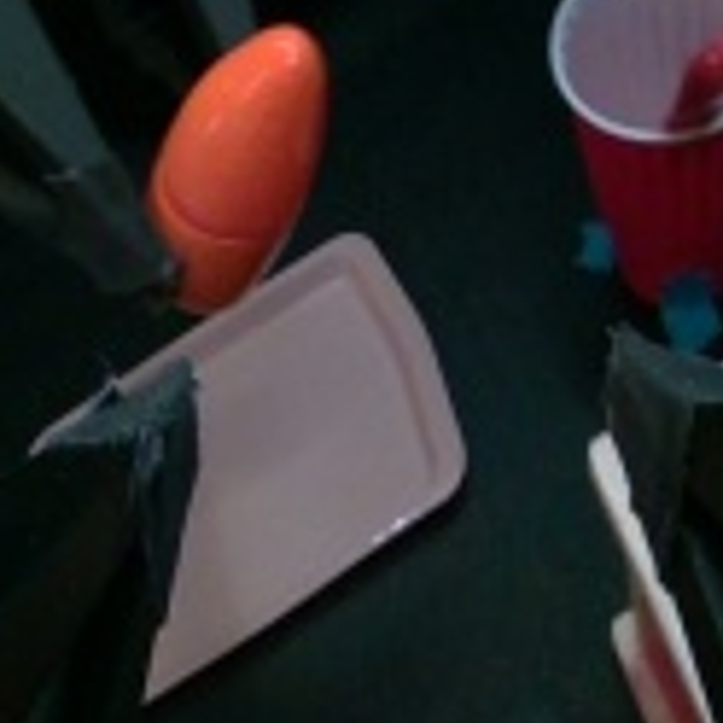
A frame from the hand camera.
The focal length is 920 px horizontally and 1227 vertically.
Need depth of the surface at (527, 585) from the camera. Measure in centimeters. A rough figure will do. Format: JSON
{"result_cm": 39}

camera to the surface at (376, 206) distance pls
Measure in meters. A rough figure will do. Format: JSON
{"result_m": 0.53}

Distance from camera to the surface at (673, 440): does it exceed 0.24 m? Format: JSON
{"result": false}

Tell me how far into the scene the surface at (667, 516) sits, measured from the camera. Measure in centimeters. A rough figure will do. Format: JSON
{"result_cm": 13}

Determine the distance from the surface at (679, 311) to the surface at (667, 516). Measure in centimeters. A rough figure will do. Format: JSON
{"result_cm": 31}

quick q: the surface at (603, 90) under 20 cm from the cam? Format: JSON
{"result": false}

